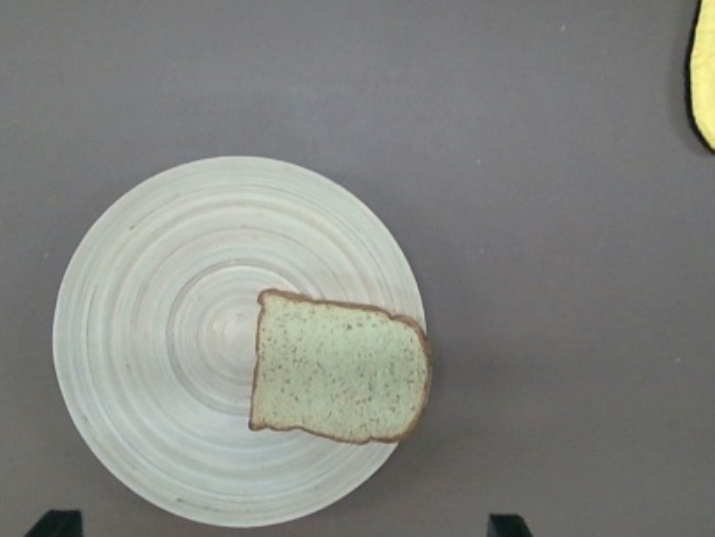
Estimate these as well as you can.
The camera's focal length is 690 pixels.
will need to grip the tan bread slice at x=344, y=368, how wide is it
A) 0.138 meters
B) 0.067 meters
A
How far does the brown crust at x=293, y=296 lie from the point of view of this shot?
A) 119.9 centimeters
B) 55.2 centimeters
B
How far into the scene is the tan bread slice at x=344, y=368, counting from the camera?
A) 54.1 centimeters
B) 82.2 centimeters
A
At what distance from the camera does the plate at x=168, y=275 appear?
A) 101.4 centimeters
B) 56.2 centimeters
B
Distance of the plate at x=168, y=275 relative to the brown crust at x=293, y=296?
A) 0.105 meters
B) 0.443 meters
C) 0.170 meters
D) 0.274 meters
A
